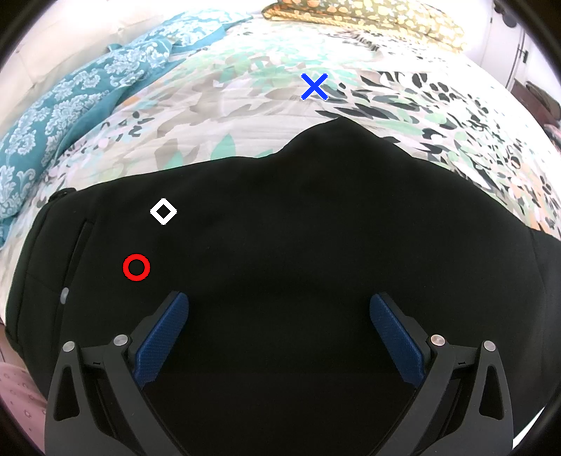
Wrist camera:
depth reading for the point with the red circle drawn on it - 112 millimetres
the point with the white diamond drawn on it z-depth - 127 millimetres
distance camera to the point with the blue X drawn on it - 254 millimetres
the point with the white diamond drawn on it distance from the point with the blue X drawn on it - 263 millimetres
